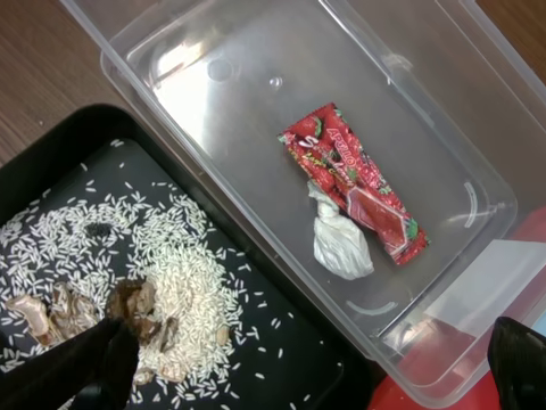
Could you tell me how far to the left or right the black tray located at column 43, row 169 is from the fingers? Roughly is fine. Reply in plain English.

The left-right offset of the black tray located at column 43, row 169 with respect to the end effector is 18 cm left.

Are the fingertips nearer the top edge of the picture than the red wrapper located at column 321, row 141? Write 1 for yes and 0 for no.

0.

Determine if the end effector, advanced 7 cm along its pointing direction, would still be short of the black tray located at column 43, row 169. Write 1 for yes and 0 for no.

1

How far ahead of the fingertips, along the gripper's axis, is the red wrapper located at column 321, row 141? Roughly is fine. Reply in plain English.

Measured along the approach axis, the fingertips are short of the red wrapper located at column 321, row 141 by 20 cm.

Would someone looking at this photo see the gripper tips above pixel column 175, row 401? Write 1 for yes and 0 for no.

1.

